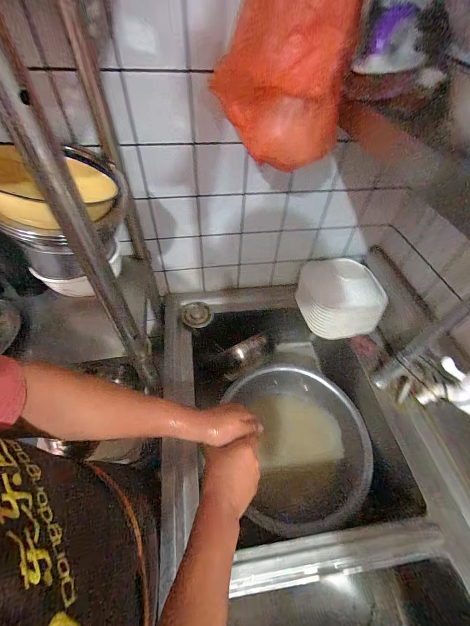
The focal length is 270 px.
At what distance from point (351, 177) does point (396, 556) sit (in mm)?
695

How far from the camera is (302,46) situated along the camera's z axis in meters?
0.279

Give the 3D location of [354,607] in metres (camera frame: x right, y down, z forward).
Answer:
(0.249, 0.616, 0.566)

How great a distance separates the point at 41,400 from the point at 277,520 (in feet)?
1.707

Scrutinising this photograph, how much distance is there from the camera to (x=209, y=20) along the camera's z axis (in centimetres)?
46.4

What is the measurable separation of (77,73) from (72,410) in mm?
450

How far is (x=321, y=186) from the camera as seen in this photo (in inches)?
22.77

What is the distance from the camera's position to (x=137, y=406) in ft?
1.199

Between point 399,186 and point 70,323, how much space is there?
74.1 cm

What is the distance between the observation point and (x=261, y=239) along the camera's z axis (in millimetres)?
678

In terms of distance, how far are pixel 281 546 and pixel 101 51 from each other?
83.5cm

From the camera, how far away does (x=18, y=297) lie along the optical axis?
515 mm

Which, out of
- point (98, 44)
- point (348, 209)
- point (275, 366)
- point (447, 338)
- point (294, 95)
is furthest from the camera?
point (275, 366)

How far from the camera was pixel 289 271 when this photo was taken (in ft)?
2.486

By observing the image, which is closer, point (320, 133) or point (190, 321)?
point (320, 133)

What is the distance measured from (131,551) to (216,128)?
62.2 cm

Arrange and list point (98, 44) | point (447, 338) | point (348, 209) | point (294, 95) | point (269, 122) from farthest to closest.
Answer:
point (348, 209)
point (447, 338)
point (98, 44)
point (269, 122)
point (294, 95)

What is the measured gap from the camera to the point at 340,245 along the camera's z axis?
0.706 meters

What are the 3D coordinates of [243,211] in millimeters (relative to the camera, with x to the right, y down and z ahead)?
(18, -230, 611)

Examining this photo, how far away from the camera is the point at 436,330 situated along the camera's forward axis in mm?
518

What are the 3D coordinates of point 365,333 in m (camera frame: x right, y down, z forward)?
(0.323, 0.050, 0.669)

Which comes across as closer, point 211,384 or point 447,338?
point 447,338
